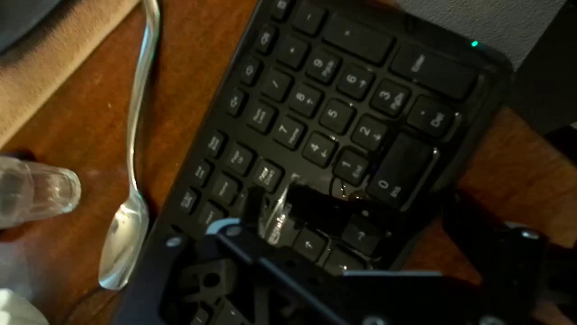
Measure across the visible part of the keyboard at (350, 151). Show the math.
Actual size ≈ 13.4 cm
Edges: (217, 90), (442, 194)
Apparent size = √((442 − 217)² + (194 − 90)²) = 248 px
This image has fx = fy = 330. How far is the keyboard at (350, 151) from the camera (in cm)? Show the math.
Depth = focal length × actual size ÷ apparent size = 330 × 13.4 ÷ 248 = 17.8 cm
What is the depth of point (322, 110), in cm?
17.1
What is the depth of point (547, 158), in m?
0.147
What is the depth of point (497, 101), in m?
0.141
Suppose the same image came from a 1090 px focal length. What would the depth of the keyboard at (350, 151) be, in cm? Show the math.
Depth = focal length × actual size ÷ apparent size = 1090 × 13.4 ÷ 248 = 58.9 cm
